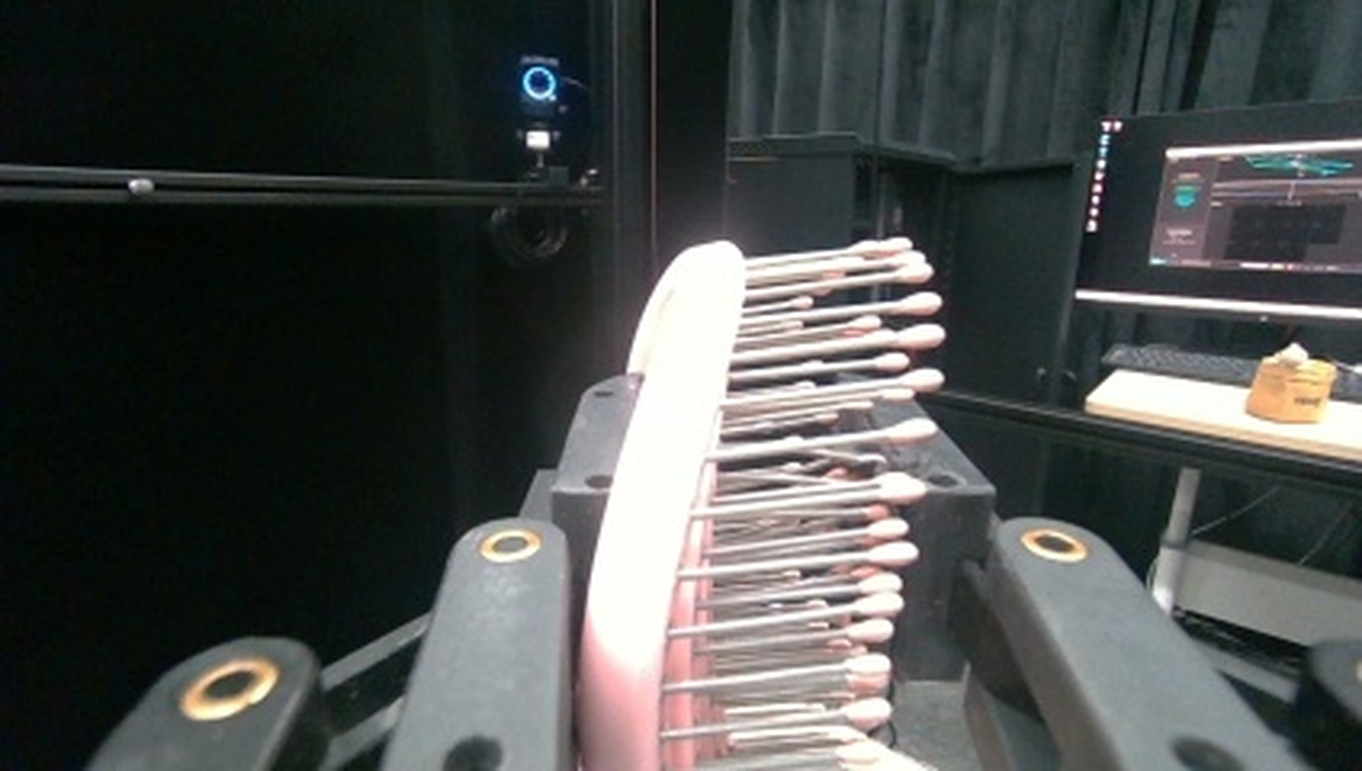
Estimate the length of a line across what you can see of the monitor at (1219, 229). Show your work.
Actual size ~ 35.9 cm
Opposite edges: (1219, 110), (1219, 316)
Size in the image = 316 - 110 = 206 px
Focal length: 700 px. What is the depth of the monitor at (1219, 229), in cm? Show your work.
Depth = focal length * actual size / size in the image = 700 * 35.9 / 206 = 122.0 cm
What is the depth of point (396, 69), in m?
1.10
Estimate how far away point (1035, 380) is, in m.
1.43
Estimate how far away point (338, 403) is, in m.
1.15
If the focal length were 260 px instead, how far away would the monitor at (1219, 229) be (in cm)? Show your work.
Depth = focal length * actual size / size in the image = 260 * 35.9 / 206 = 45.3 cm
